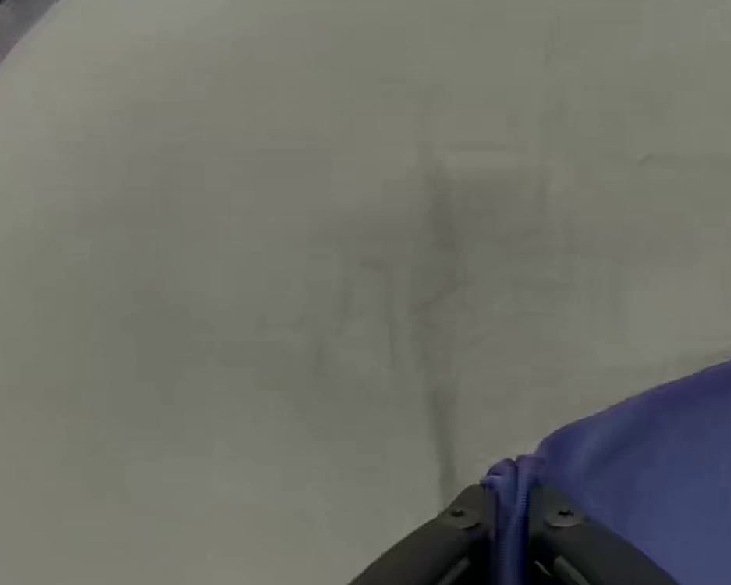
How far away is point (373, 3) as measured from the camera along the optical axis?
0.413m

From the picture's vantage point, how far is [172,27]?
478 millimetres

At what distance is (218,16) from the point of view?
1.514 feet

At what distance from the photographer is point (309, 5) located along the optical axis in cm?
43.2
